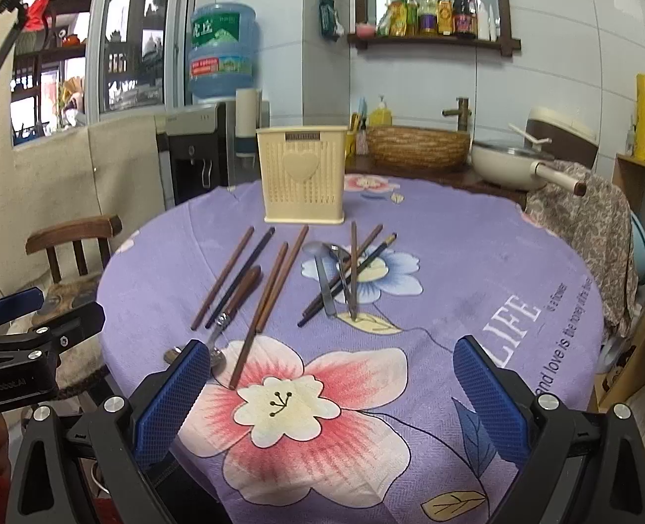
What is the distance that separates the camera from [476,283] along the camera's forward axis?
1.005ft

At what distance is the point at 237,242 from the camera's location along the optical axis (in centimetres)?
42.7

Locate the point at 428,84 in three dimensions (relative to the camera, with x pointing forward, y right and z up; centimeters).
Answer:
(110.2, 45.6, 77.3)

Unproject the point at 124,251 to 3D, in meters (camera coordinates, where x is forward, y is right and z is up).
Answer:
(0.406, -0.312, 0.014)

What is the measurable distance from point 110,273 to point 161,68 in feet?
3.697

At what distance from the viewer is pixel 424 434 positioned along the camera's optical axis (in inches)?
6.11

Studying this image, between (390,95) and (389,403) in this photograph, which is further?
(390,95)

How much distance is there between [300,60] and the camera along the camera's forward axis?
94.2 centimetres

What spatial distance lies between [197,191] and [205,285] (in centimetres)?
92.7

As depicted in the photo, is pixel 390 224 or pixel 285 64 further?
pixel 285 64

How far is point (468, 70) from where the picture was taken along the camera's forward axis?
98.9 centimetres

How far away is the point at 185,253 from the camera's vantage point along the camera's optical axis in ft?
1.298

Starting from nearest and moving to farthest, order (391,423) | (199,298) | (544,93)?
(391,423) < (199,298) < (544,93)

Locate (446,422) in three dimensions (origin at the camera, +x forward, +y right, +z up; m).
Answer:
(0.160, 0.077, -0.101)

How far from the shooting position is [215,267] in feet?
1.184

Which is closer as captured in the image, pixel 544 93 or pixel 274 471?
pixel 274 471

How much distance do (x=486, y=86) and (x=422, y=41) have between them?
33.4 centimetres

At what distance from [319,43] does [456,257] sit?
42.44 inches

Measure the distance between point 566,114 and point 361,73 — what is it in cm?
95.8

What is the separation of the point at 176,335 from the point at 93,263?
0.968 m

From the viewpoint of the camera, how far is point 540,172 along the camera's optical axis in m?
0.639

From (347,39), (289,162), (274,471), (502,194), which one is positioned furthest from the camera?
(347,39)

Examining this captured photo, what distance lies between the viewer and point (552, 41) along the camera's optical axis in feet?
2.375
